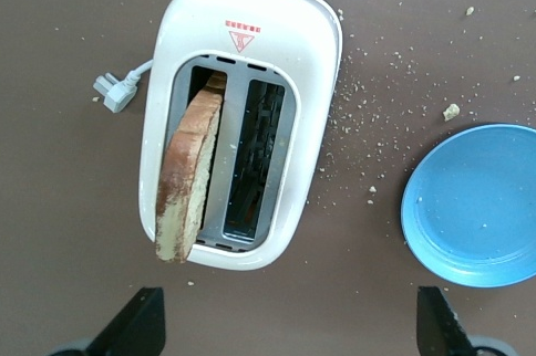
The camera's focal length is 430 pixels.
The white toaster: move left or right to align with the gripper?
Right
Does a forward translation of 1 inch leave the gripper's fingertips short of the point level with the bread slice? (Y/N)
Y
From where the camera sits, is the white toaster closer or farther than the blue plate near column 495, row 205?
Closer
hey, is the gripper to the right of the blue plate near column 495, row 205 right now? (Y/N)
N
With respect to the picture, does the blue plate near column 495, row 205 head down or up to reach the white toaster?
Up
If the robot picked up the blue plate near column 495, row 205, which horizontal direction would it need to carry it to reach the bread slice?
Left
